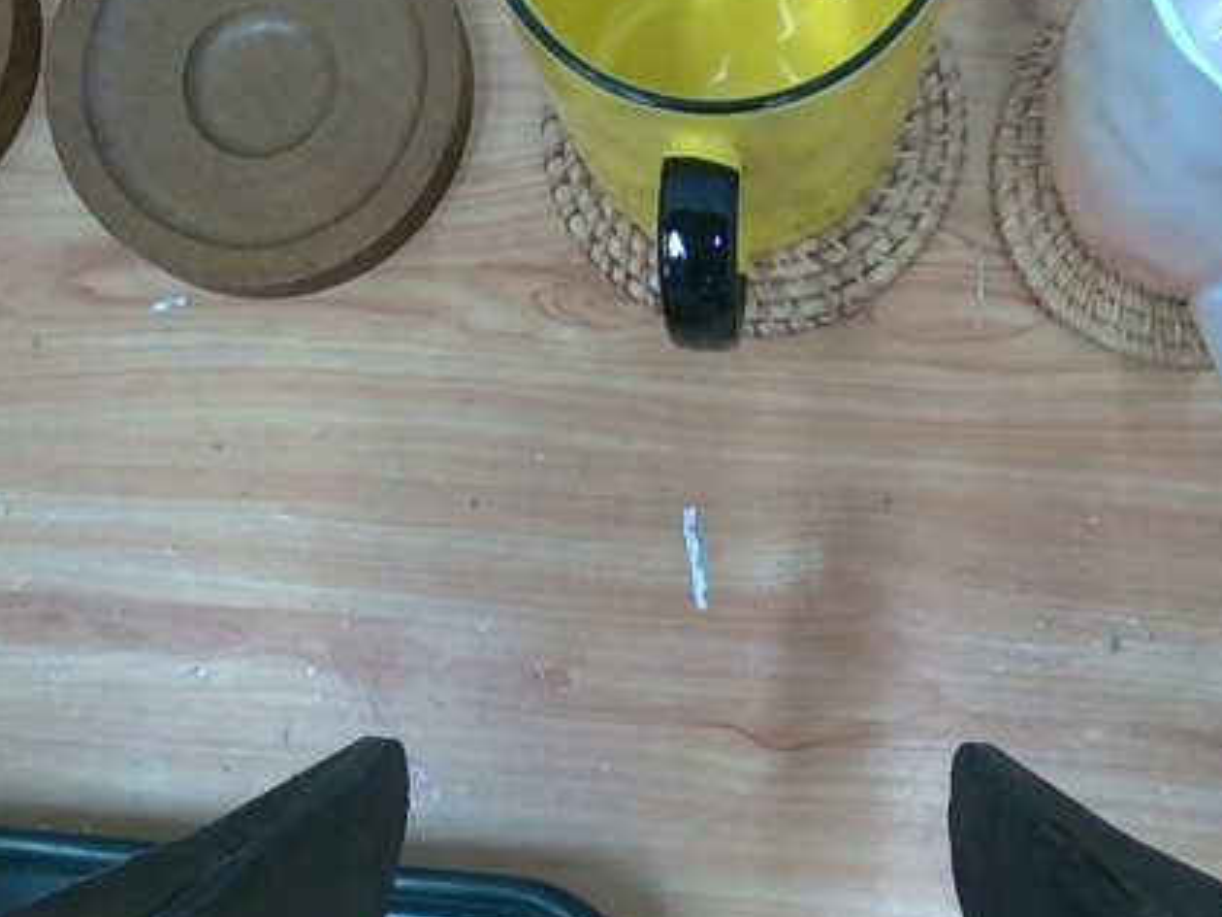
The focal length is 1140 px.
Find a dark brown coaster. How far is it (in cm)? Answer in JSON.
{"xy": [260, 91], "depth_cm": 29.1}
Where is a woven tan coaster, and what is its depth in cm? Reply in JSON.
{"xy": [810, 283], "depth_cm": 28.4}
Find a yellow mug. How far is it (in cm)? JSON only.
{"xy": [734, 71], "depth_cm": 28.5}
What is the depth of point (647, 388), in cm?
29.1
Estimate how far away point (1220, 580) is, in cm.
28.2
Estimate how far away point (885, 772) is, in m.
0.285
